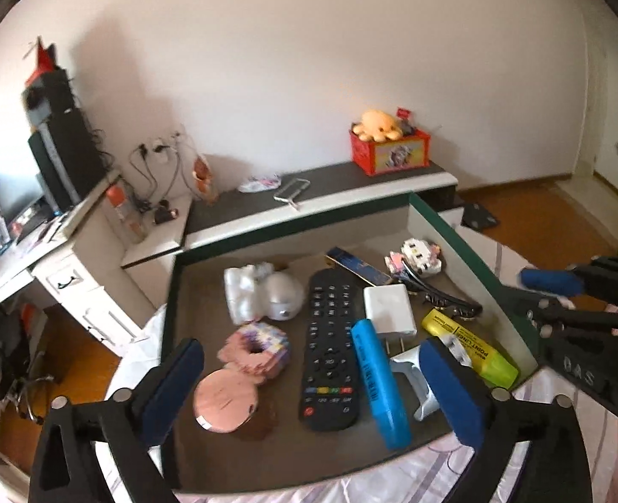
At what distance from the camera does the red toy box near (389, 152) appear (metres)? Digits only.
1.018
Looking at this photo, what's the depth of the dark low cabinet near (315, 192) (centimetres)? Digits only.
102.4
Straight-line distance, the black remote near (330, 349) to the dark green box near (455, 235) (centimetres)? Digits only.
15.4
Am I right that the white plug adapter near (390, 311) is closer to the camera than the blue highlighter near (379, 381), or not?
No
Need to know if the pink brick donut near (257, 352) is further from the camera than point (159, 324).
No
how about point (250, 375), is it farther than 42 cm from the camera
No
